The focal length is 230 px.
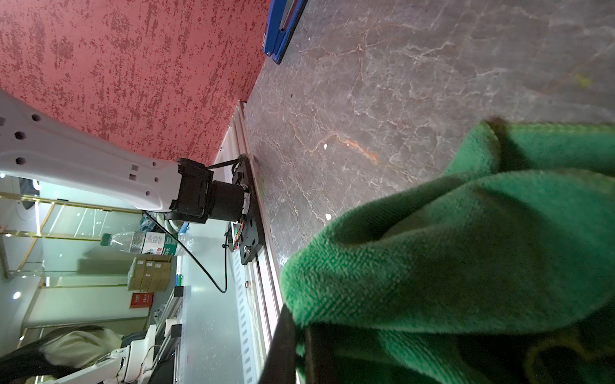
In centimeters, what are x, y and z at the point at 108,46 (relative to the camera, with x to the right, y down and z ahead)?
(-40.7, -27.7, 45.8)

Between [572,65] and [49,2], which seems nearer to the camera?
[572,65]

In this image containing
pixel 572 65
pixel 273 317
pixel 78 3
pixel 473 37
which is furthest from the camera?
pixel 78 3

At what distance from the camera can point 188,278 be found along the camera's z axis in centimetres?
69.8

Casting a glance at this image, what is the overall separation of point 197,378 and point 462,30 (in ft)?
2.162

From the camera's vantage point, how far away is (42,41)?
42.1 cm

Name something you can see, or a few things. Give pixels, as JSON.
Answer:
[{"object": "green cloth", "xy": [478, 252]}]

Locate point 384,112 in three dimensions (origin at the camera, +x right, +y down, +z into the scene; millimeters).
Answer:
(71, -69, 218)

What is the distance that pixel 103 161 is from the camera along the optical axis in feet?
0.745

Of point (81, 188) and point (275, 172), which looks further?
point (275, 172)

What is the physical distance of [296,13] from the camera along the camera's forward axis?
396mm

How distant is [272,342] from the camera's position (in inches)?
2.94

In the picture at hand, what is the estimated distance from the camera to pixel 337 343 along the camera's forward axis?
8.5 cm

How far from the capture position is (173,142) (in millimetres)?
643

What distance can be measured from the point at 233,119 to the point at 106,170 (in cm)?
42.9

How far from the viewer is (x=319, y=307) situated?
0.080 meters

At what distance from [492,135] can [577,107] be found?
1.35 inches

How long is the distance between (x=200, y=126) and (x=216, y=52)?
191 mm
